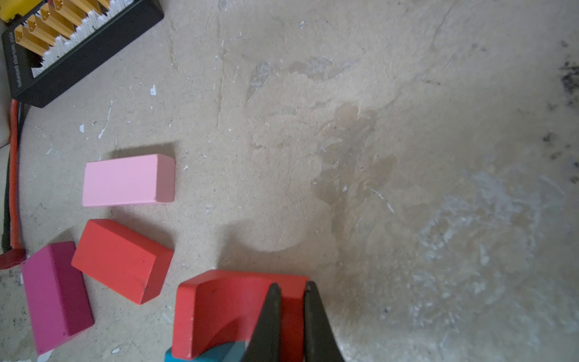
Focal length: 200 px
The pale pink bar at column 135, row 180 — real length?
Roughly 0.063 m.
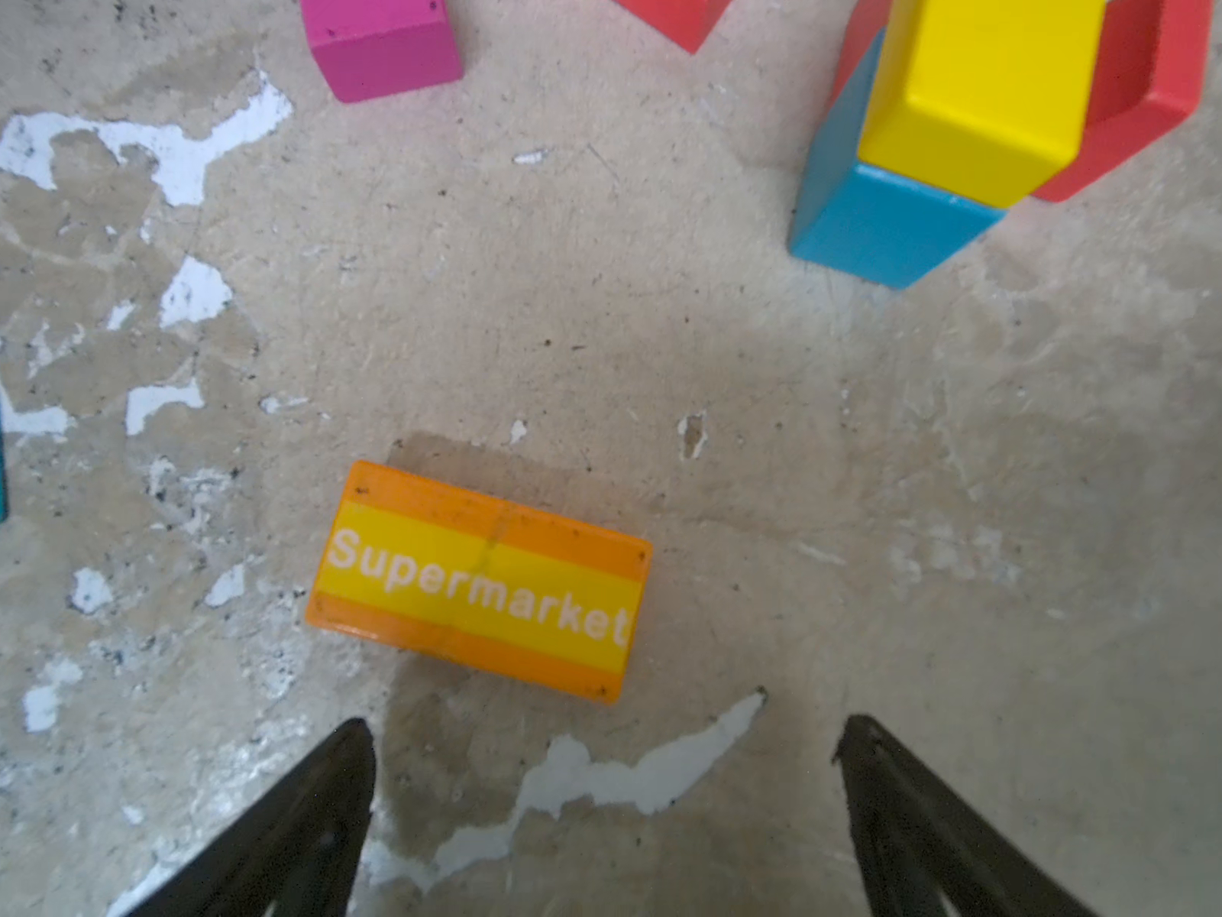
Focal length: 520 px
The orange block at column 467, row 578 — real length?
Roughly 0.057 m.
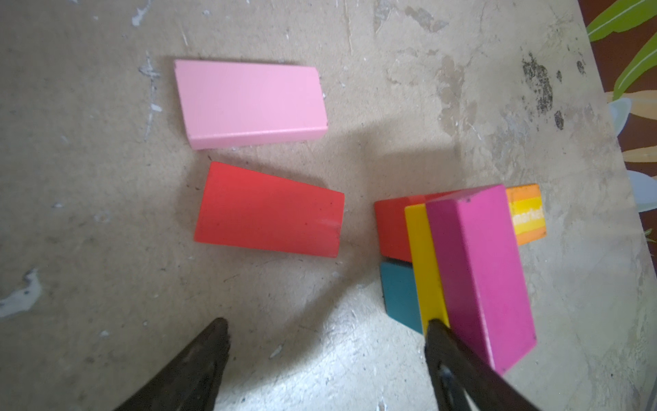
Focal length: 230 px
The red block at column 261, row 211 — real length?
Roughly 0.059 m.
